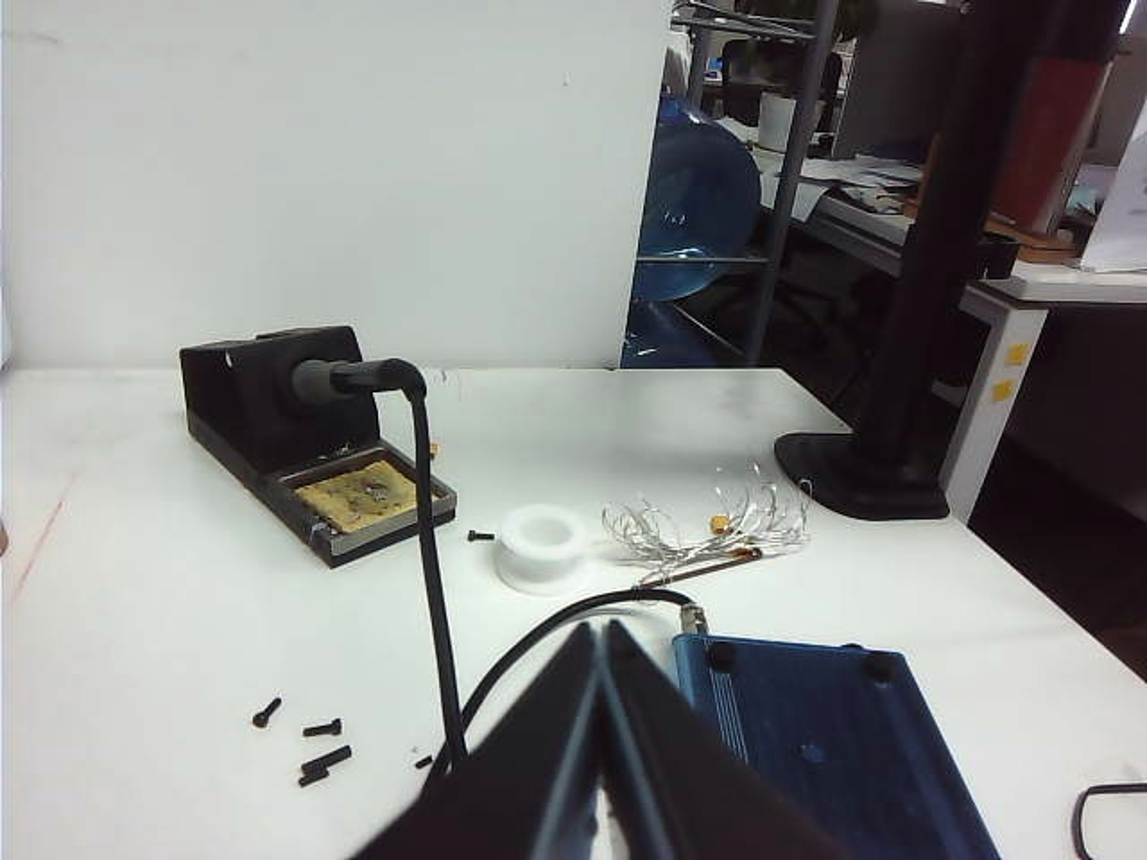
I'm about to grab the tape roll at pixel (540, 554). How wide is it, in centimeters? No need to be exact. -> 4 cm
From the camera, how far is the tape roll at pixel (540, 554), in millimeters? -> 391 mm
